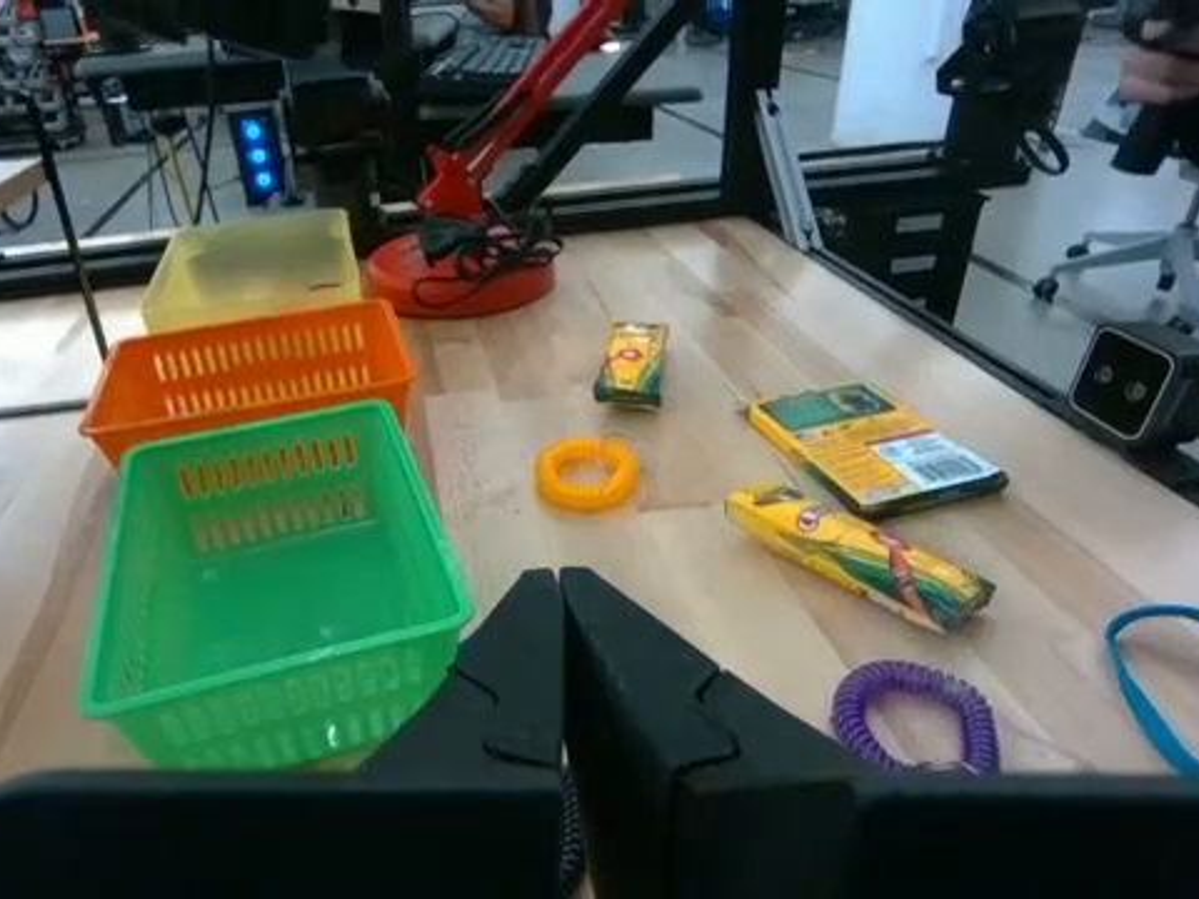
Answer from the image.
The yellow crayon box at (898, 575) width?
It measures about 2.6 cm.
Please report the distance between the lens and the translucent yellow plastic tray at (271, 263).
That's 62.8 cm.
